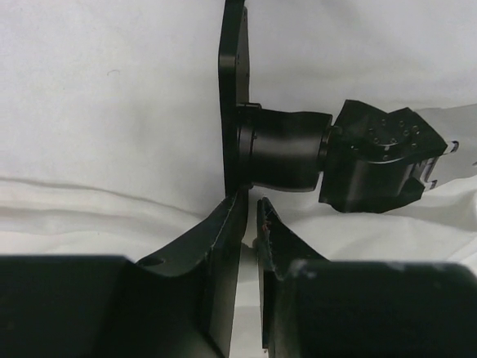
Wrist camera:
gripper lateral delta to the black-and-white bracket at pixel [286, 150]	Right by 1.6 cm
